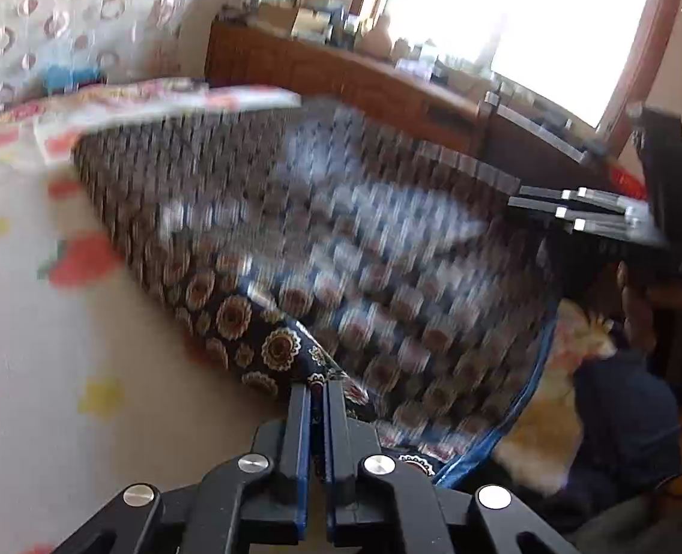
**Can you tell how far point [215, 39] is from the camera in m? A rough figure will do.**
Approximately 1.90 m.

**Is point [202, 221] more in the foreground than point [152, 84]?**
yes

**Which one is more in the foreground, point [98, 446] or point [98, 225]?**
Pretty sure it's point [98, 446].

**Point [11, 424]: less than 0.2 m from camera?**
yes

